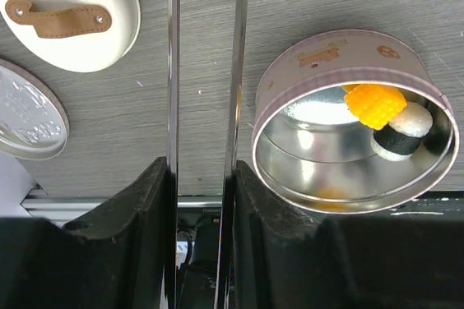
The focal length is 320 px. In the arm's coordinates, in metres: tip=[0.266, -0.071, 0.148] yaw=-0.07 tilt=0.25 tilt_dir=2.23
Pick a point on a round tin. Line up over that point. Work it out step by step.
Round tin: at (314, 159)
Going straight down, the gripper lands at: (229, 40)
Gap right in the picture: about 0.090 m
Gap up in the picture: about -0.110 m
Picture right, in the arm's axes = (cos(yaw), sin(yaw)) = (cos(-0.07), sin(-0.07)) = (0.998, -0.070)
Picture up, in the arm's axes = (-sin(yaw), cos(yaw)) = (0.070, 0.998)
Move = gap right * picture right + gap up * picture up = 0.090 * (0.998, -0.070) + (-0.110) * (0.070, 0.998) = (0.082, -0.116) m
New position = tip + move = (0.266, -0.071) + (0.082, -0.116) = (0.348, -0.187) m
Length of the move = sqrt(0.082^2 + (-0.116)^2) = 0.142 m
Lined up already (within 0.02 m)? 0.142 >= 0.02, so no
